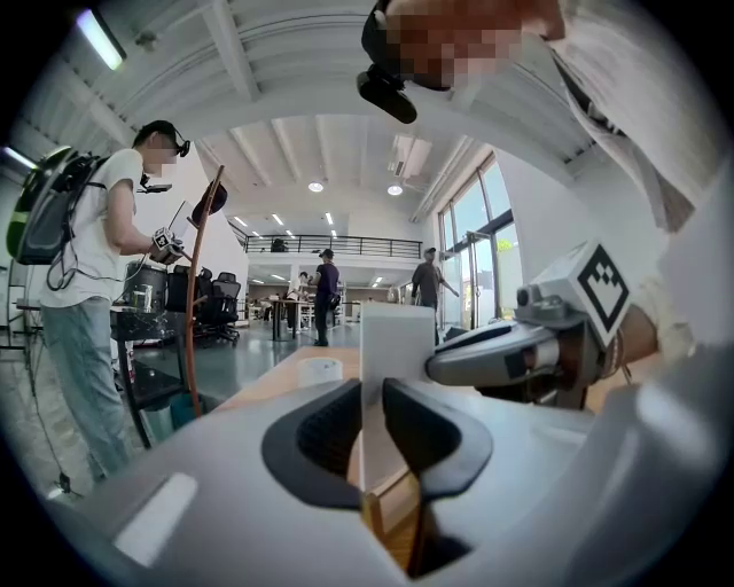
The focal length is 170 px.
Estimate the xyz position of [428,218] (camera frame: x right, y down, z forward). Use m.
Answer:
(2.192, -2.781, 5.930)

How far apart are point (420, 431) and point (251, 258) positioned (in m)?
7.028

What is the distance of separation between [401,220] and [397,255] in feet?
4.553

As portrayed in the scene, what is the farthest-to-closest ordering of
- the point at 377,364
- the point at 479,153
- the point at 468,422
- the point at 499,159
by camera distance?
the point at 479,153 → the point at 499,159 → the point at 377,364 → the point at 468,422

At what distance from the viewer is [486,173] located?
326.2 cm

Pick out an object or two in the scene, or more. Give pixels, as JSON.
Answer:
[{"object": "backpack", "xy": [48, 212]}, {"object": "thin wooden pole", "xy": [189, 310]}]

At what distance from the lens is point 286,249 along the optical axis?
5.974 m

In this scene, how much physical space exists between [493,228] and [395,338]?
4.461 metres

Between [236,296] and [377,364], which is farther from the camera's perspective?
[236,296]

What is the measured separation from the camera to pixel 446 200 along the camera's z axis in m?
4.854

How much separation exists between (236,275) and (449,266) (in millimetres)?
5989

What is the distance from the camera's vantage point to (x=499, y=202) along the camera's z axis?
304.6 centimetres

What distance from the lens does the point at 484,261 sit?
141.75 inches

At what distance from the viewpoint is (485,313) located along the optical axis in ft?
11.234

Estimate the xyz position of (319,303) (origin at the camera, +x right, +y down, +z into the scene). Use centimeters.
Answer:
(-71.1, 14.3, 241.7)

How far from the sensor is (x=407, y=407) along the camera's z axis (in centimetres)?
7.8

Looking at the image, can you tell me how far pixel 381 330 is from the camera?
4.67 inches

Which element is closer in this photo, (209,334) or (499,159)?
(209,334)
